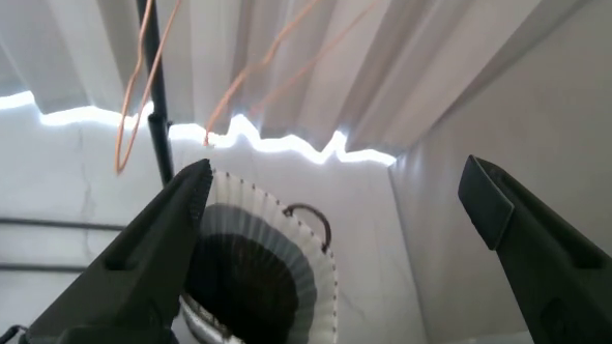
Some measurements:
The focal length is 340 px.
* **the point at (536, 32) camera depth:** 1.001m
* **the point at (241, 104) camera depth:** 1.310m
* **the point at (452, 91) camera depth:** 1.204m
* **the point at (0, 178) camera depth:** 1.121m
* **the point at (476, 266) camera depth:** 1.059m
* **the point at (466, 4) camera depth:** 0.935m
